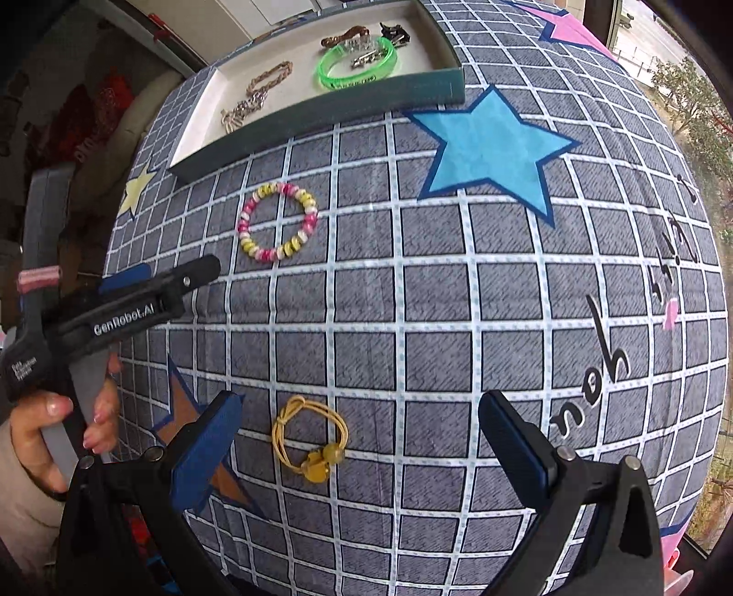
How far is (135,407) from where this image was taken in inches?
9.30

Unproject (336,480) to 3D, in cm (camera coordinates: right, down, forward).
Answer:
(-1.4, 10.7, 15.8)

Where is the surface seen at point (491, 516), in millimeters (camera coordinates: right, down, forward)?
(82, 125, 125)

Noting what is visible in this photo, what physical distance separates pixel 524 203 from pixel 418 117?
103mm

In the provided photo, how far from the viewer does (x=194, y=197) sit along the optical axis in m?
0.238

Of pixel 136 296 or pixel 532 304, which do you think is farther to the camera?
pixel 532 304

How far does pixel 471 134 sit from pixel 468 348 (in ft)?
0.480

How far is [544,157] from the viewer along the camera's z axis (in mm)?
140

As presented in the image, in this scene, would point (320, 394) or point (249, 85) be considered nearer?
point (320, 394)

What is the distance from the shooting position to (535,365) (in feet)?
0.433

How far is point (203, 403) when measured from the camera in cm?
19.9

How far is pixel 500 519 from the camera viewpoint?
0.404ft

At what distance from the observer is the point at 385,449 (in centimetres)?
15.2

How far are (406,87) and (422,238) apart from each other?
4.62 inches

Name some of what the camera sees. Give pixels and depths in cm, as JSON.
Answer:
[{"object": "blue star", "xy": [493, 146], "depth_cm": 15.2}]

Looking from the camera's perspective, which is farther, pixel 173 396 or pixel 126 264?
pixel 126 264

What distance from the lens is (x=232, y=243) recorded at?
20.7cm

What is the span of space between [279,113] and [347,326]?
17.2cm
